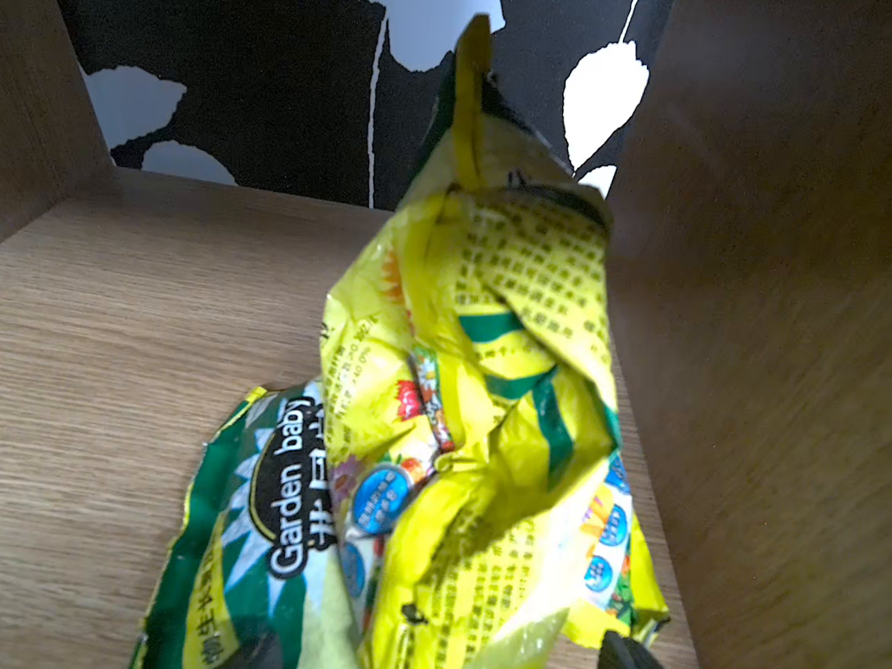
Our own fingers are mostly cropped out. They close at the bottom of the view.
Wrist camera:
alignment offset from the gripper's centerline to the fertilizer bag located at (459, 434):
right by 0.4 cm and up by 4.3 cm
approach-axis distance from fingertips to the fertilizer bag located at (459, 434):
1.1 cm
